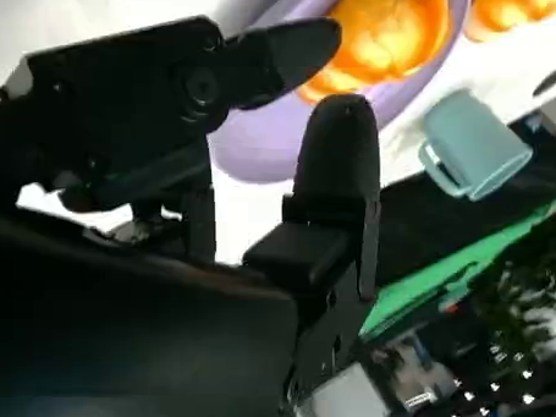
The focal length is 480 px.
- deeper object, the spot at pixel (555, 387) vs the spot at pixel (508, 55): the spot at pixel (555, 387)
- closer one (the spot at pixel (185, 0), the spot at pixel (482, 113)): the spot at pixel (185, 0)
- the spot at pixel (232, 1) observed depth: 23.3 cm
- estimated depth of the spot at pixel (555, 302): 394.7 cm
